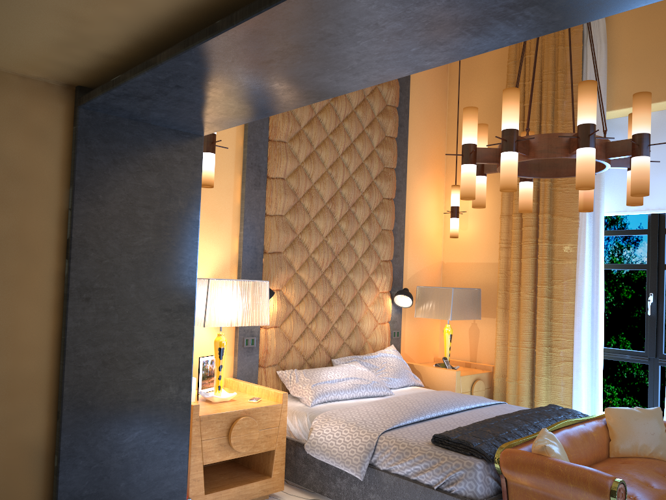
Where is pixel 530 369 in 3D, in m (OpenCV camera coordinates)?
(1.77, 0.96, 5.17)

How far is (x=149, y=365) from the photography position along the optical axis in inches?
101

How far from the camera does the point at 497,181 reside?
5.72 meters

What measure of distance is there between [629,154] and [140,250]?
8.20 feet

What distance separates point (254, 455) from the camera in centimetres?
388

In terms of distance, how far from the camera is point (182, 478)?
8.77ft

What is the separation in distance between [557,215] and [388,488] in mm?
2959

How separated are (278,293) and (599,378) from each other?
279cm

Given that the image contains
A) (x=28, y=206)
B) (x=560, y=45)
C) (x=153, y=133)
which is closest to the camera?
(x=28, y=206)

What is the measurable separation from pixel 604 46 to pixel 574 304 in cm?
222

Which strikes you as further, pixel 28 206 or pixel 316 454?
pixel 316 454

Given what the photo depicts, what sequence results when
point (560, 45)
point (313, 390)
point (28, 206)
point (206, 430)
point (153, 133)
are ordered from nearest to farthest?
point (28, 206) → point (153, 133) → point (206, 430) → point (313, 390) → point (560, 45)

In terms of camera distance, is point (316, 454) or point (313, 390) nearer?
point (316, 454)

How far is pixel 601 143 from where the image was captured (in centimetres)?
308

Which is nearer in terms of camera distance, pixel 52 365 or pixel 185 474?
pixel 52 365

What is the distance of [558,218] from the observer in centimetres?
508

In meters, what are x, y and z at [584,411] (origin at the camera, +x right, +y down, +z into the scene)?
(2.11, 1.26, 4.85)

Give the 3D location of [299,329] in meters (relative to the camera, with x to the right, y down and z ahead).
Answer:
(-0.27, 0.54, 4.66)

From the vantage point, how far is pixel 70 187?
7.71ft

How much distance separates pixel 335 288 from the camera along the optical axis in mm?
4968

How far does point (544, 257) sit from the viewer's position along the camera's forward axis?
511 centimetres

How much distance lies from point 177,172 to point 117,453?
1259mm

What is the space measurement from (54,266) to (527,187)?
2845 millimetres
